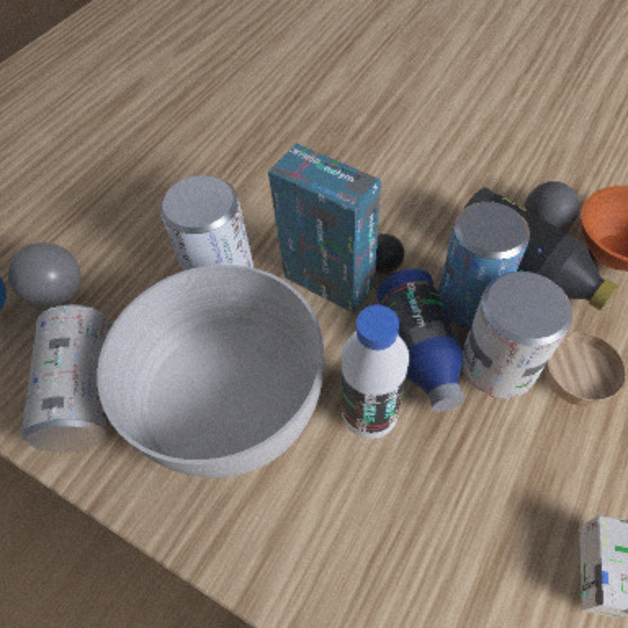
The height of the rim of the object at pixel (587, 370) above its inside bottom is 1.5 cm.
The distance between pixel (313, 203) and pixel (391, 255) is 13.3 cm.
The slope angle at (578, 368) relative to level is 0°.
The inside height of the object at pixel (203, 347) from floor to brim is 8.0 cm.
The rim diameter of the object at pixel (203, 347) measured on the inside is 18.2 cm.
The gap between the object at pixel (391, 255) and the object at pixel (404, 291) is 3.1 cm.
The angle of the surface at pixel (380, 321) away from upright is 90°.
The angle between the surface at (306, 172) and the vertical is 90°.
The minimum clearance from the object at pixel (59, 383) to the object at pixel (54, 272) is 3.0 cm.
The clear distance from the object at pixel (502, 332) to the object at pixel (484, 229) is 0.6 cm.
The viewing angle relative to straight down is 33°.
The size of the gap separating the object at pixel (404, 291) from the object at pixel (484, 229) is 0.5 cm.
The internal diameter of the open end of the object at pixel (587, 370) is 7.0 cm.
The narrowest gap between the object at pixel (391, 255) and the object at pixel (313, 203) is 0.7 cm.
